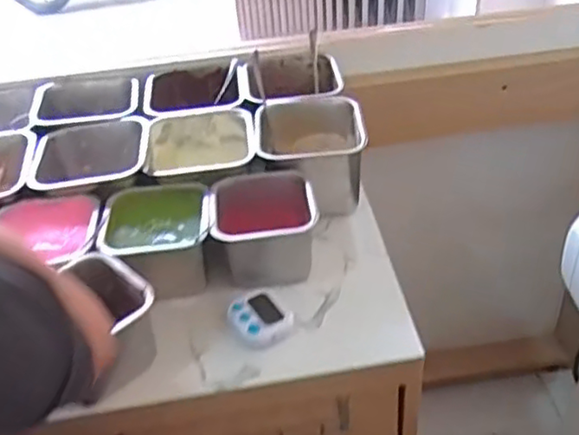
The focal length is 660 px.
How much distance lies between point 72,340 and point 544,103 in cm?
97.1

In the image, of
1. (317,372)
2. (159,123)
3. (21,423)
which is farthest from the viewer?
(159,123)

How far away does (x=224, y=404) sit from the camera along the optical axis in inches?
27.19

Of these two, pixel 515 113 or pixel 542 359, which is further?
pixel 542 359

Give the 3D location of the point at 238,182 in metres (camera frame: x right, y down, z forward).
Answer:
(-0.060, -0.042, 0.781)

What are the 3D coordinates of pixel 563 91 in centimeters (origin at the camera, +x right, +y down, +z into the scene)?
(46.2, -21.2, 108.5)

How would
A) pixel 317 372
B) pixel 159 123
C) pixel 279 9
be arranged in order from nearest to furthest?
1. pixel 317 372
2. pixel 159 123
3. pixel 279 9

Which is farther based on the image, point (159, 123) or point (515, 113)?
point (515, 113)

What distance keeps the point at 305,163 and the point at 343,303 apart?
0.179 meters

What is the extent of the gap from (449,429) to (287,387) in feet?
3.217

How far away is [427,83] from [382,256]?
35.6 cm

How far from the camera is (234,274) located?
2.542ft

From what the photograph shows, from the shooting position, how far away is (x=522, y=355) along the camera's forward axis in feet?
5.223

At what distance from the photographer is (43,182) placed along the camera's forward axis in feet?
2.590

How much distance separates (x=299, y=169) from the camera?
803 millimetres

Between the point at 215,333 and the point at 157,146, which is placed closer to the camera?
the point at 215,333

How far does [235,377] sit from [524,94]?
0.697 metres

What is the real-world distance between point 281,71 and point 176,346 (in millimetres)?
481

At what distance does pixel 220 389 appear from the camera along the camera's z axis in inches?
26.46

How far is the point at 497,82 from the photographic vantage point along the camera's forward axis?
1.052 m

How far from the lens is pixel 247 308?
2.378ft

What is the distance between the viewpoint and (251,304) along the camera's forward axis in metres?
0.729

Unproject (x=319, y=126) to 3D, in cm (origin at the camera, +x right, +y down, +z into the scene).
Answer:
(4.3, -12.7, 92.0)
